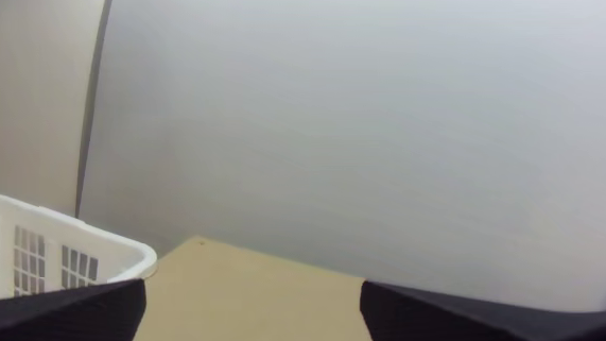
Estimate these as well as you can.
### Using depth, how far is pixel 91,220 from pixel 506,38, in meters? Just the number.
0.991

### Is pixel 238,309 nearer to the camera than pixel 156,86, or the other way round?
pixel 238,309

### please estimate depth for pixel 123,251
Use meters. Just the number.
0.395

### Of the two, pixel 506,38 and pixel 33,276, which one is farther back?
pixel 506,38

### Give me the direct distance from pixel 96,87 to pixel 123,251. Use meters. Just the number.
0.517

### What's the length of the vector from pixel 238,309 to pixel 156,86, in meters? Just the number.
0.526

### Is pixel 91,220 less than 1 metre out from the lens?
Yes

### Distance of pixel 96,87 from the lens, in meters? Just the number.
0.733

